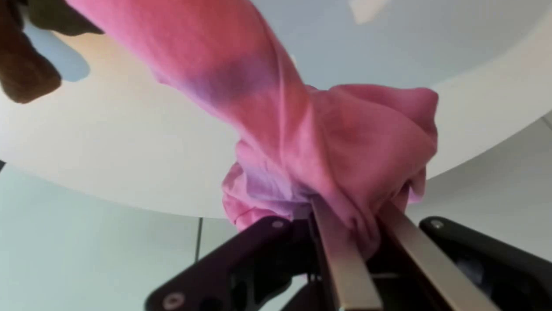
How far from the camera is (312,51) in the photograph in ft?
1.198

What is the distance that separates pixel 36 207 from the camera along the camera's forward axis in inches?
33.41

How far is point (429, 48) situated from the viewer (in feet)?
1.212

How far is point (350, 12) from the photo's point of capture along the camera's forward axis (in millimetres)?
332

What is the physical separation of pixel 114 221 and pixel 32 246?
0.213 meters

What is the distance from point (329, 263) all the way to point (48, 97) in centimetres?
44.2

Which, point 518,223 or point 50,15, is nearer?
point 50,15

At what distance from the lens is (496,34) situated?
1.179ft

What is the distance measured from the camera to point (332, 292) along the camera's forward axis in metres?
0.078

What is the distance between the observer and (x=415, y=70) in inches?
15.46

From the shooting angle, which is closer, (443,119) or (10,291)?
(443,119)

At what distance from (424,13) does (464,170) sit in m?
0.451

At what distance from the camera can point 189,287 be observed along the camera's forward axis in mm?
83

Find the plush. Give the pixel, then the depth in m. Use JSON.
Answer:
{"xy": [28, 72], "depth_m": 0.288}

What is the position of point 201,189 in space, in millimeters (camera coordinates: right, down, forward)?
(-134, 60, 573)

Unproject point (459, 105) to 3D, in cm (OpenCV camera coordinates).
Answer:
(25.2, -6.8, 44.2)

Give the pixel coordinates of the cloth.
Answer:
[375, 124]

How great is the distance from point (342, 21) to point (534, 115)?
337 mm
